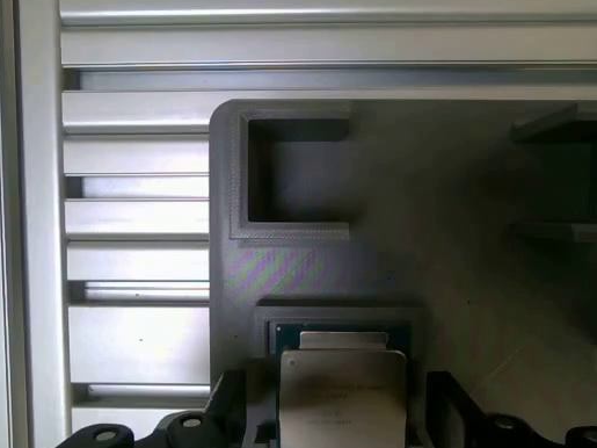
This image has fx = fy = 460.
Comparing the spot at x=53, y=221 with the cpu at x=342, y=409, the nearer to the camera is the cpu at x=342, y=409.
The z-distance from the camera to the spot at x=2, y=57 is 169 mm.
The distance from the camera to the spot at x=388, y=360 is 146 mm.
